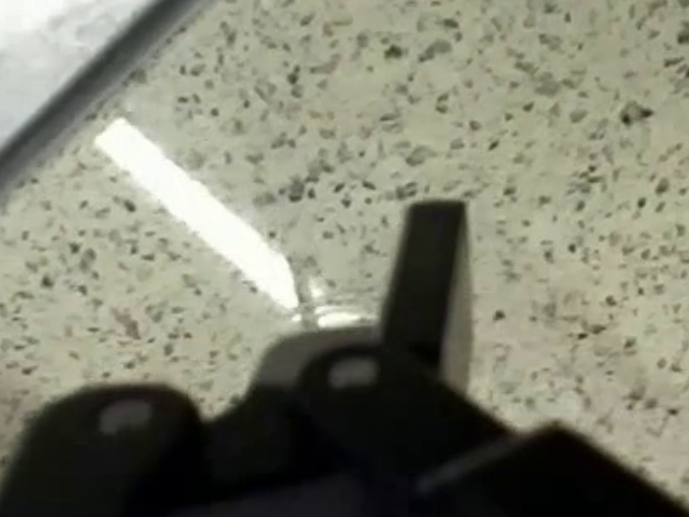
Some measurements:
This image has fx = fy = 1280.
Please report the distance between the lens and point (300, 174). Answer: It's about 352 millimeters away.
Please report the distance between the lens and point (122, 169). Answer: It's about 355 millimeters away.
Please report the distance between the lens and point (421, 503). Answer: It's about 98 millimeters away.
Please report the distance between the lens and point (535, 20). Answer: It's about 327 millimeters away.
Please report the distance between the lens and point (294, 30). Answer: It's about 334 millimeters away.
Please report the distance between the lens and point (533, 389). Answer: It's about 376 millimeters away.
